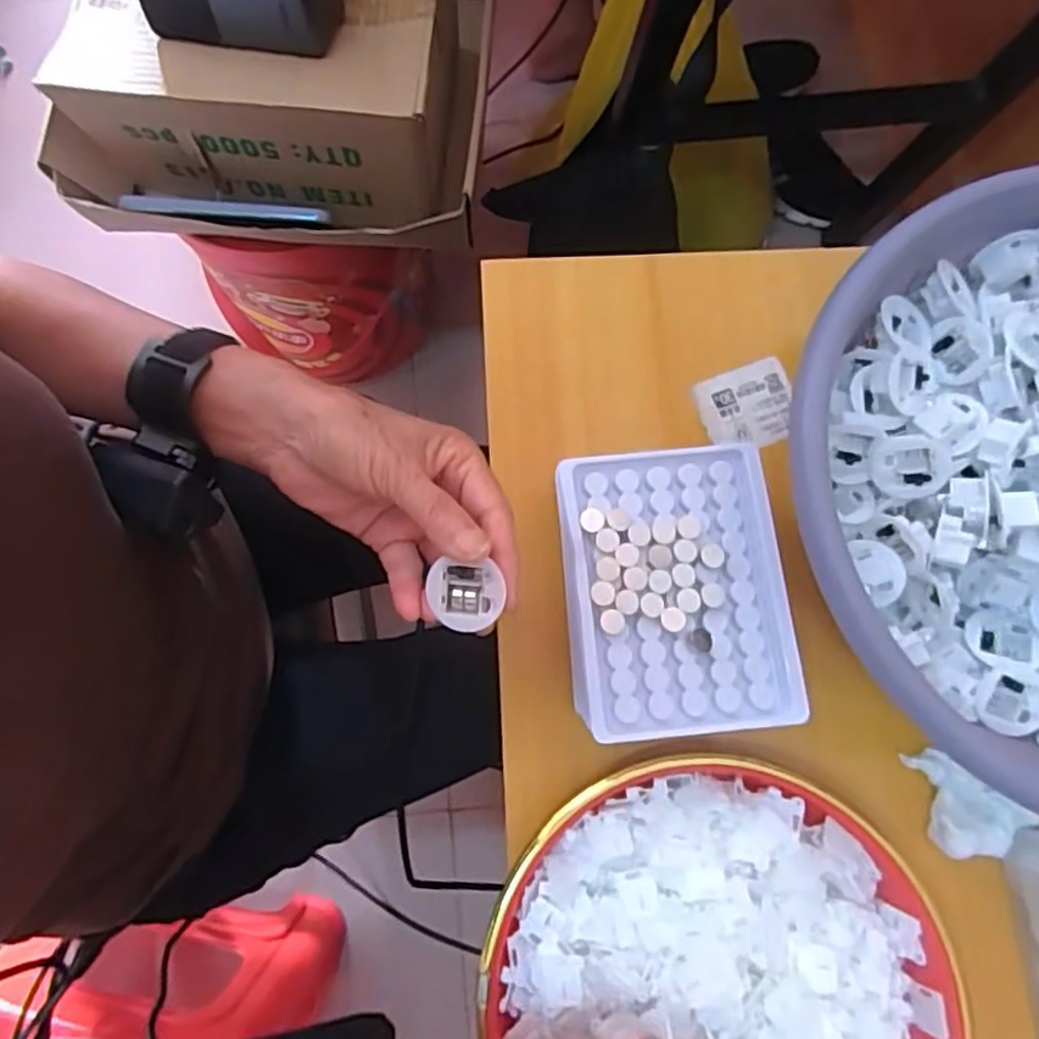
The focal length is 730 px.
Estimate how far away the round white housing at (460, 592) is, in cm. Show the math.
Edges: (424, 593), (507, 593)
Actual span ~ 3.5 cm
Span in pixels = 507 - 424 = 83 px
Depth = focal length * actual span / span in pixels = 730 * 3.5 / 83 = 30.8 cm
